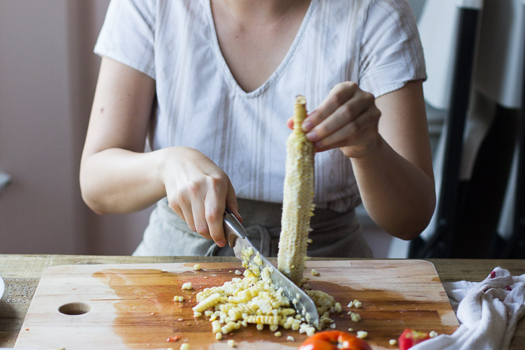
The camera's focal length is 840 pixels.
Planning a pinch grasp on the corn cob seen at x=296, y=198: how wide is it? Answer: 0.034 m.
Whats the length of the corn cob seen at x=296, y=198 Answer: 0.210 m.
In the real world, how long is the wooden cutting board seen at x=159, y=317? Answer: 0.489 m.
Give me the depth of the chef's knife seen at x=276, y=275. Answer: 0.980 m.
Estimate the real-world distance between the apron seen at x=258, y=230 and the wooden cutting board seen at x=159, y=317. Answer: 0.275 m.
